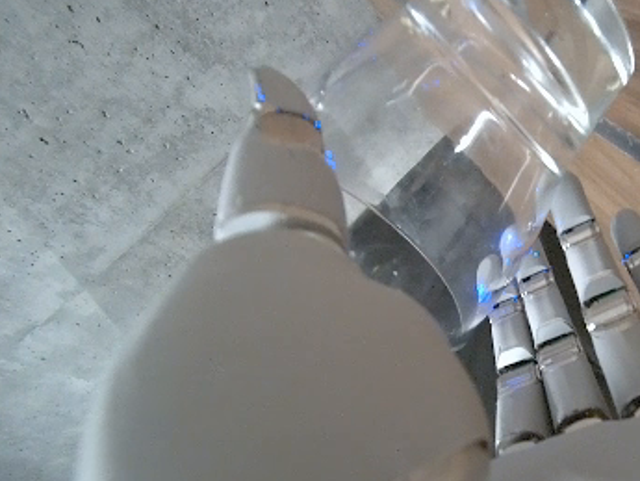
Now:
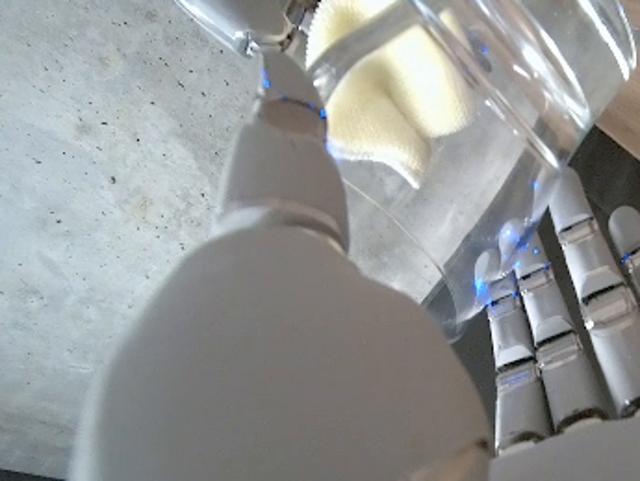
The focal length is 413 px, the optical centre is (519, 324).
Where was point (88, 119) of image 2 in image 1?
out of view
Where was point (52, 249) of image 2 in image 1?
out of view
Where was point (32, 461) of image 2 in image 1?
out of view
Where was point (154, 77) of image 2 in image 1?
out of view
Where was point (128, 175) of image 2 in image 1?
out of view
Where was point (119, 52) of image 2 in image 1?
out of view
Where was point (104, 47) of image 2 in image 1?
out of view
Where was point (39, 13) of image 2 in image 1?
out of view
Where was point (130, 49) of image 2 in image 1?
out of view
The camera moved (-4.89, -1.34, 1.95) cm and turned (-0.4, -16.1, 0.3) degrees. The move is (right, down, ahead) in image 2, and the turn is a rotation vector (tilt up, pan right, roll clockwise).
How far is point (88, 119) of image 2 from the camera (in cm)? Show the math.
Same point in image 1: out of view, so can't triangulate
Estimated depth ≈ 69.7 cm
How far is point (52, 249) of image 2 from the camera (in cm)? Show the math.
Same point in image 1: out of view, so can't triangulate
Estimated depth ≈ 79.0 cm
